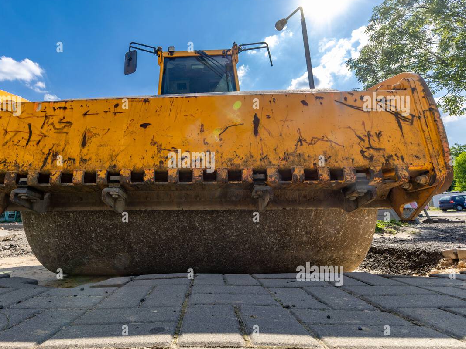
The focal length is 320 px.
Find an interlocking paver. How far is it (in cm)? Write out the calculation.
Location: (113, 336)
Opposite edges: (39, 346), (174, 331)
Size in the image = √((174 - 39)² + (346 - 331)²) = 136 px
True size ≈ 20.0 cm
Depth = focal length · true size / size in the image = 320 · 20.0 / 136 = 47.1 cm
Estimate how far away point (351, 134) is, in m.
0.660
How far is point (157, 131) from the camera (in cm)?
69.1
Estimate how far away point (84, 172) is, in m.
0.663
